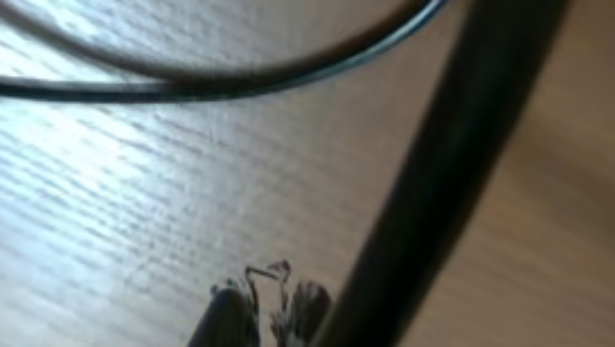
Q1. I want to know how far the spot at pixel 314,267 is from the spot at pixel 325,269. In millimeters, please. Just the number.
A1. 3

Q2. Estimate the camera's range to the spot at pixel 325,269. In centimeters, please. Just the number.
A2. 19.7

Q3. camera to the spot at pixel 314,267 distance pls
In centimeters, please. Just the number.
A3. 19.6

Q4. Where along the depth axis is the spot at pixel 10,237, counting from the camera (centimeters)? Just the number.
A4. 19.3

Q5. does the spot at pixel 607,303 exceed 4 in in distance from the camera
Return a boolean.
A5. true

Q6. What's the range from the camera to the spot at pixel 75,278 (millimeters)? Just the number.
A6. 200

